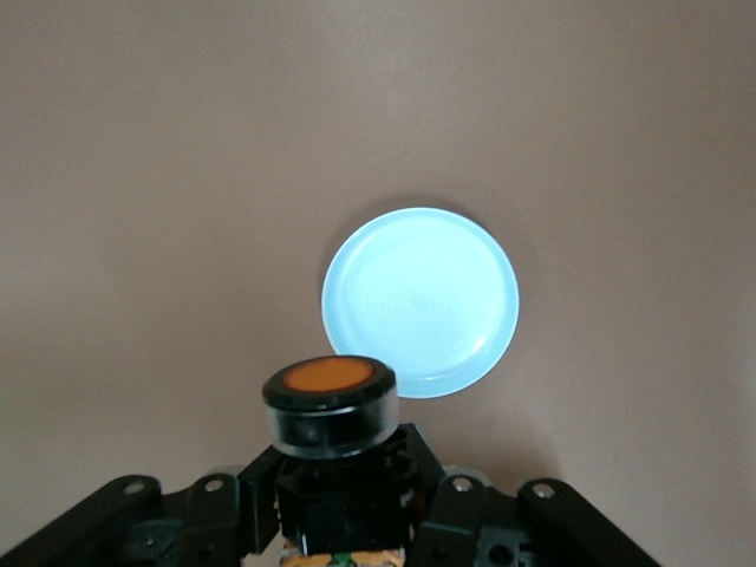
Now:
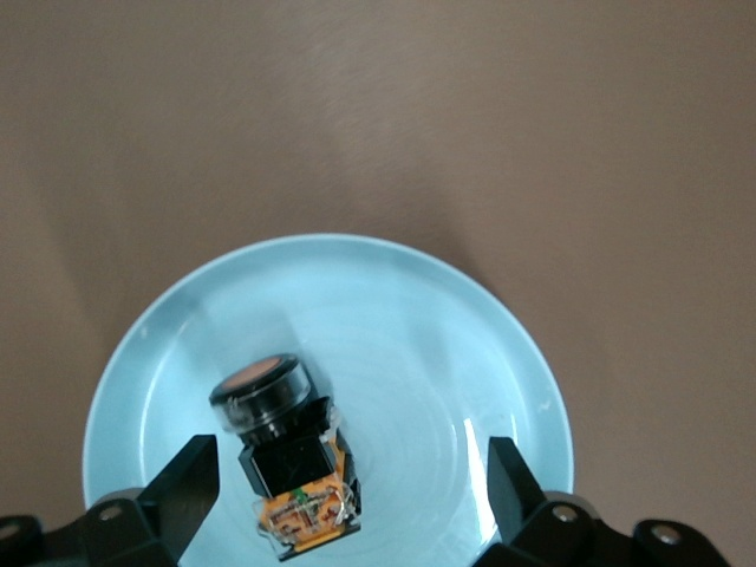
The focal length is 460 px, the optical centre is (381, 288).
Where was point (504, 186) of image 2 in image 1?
[489, 181]
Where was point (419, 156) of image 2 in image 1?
[452, 170]
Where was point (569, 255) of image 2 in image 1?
[518, 210]
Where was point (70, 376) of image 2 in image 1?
[306, 270]
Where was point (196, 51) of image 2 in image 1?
[356, 130]
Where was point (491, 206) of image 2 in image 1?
[483, 190]
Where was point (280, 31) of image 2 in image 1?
[391, 120]
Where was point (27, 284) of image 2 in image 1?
[288, 231]
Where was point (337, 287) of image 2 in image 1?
[418, 228]
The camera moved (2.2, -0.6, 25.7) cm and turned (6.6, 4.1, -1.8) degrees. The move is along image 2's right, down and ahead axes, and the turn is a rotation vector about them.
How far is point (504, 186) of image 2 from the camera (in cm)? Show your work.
In image 1: (489, 181)
Lens distortion: small
Corrected for the turn = (489, 181) rotated by (-6.6, -4.1, 1.8) degrees = (455, 240)
Disparity in y = 240 - 186 = 54 px
Pixels from centre = 240 - 288 = -48 px
Depth = (focal length * move down - pixels from centre * move ahead) / disparity = (460 * (-0.6) - (-48) * 25.7) / 54 = (-276 - (-1233.6)) / 54 = 957.6 / 54 = 17.7 cm
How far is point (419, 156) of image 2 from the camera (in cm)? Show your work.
In image 1: (452, 170)
Lens distortion: small
Corrected for the turn = (452, 170) rotated by (-6.6, -4.1, 1.8) degrees = (420, 228)
Disparity in y = 228 - 156 = 72 px
Pixels from centre = 228 - 288 = -60 px
Depth = (focal length * move down - pixels from centre * move ahead) / disparity = (460 * (-0.6) - (-60) * 25.7) / 72 = (-276 - (-1542)) / 72 = 1266 / 72 = 17.6 cm
